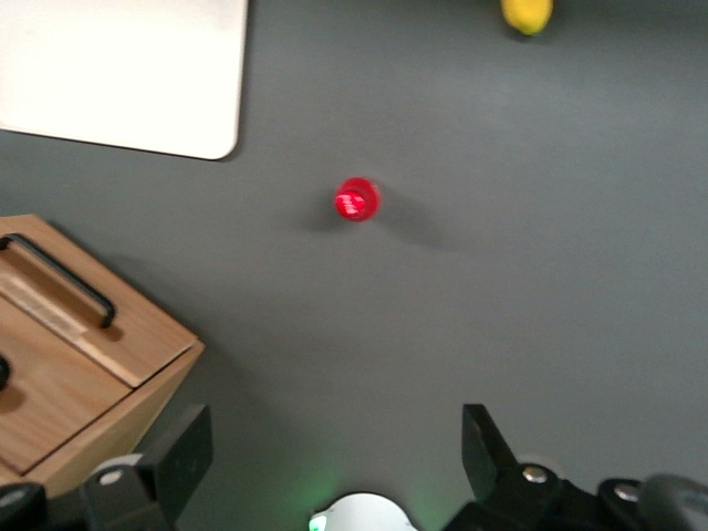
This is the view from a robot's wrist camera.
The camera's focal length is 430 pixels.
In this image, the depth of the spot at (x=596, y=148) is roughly fifty-seven centimetres.
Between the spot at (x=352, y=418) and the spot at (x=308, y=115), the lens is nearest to the spot at (x=308, y=115).
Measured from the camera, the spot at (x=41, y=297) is fifty-one centimetres away.
